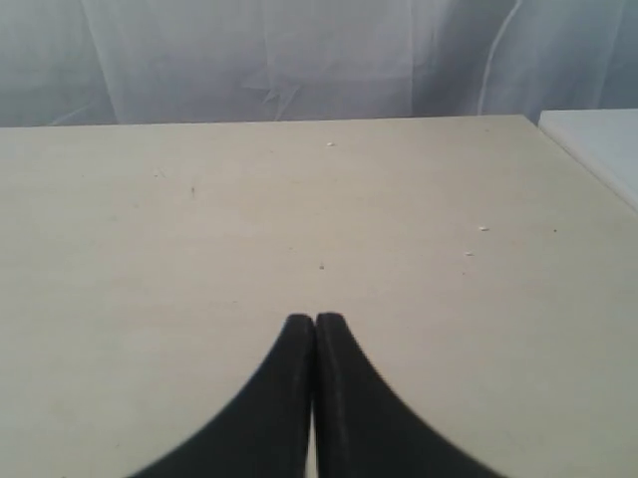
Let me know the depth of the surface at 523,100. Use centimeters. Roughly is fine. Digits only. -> 82
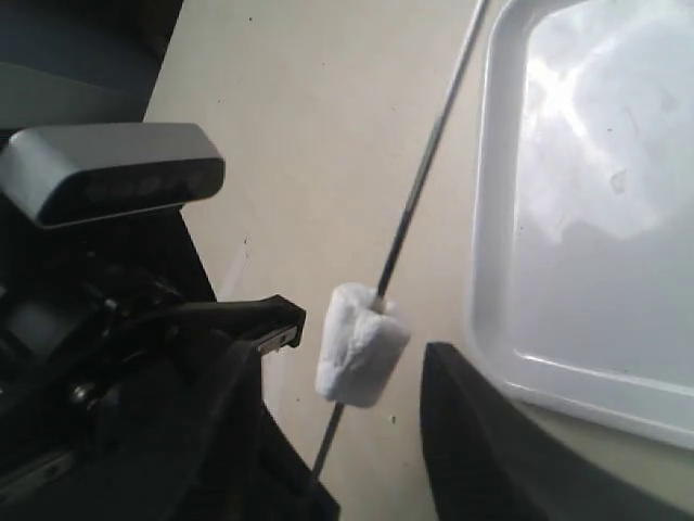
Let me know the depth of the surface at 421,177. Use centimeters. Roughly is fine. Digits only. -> 31
